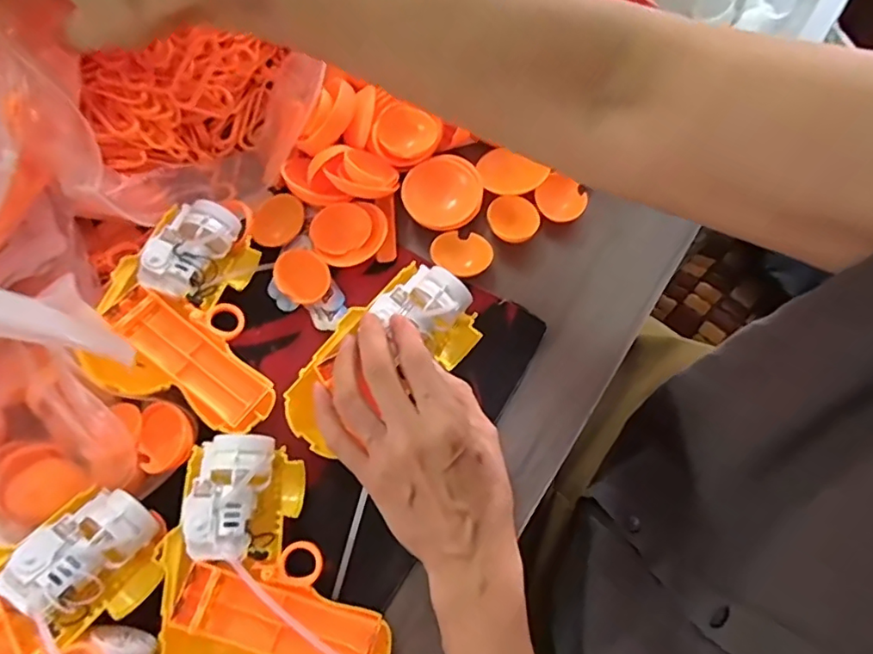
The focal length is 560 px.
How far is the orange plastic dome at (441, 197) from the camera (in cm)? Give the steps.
Edge pixels: (400, 192), (483, 192)
Actual size ≈ 6.1 cm
Size in pixels = 483 - 400 = 83 px
Distance = focal length * actual size / size in pixels = 560 * 6.1 / 83 = 41.2 cm
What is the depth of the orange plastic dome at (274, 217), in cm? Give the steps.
Edge pixels: (251, 220), (304, 220)
Actual size ≈ 3.9 cm
Size in pixels = 304 - 251 = 53 px
Distance = focal length * actual size / size in pixels = 560 * 3.9 / 53 = 41.2 cm
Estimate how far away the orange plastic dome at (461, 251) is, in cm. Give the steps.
Edge pixels: (429, 254), (494, 254)
Actual size ≈ 4.7 cm
Size in pixels = 494 - 429 = 65 px
Distance = focal length * actual size / size in pixels = 560 * 4.7 / 65 = 40.5 cm
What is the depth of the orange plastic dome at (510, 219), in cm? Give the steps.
Edge pixels: (486, 219), (540, 219)
Actual size ≈ 4.0 cm
Size in pixels = 540 - 486 = 54 px
Distance = focal length * actual size / size in pixels = 560 * 4.0 / 54 = 41.5 cm
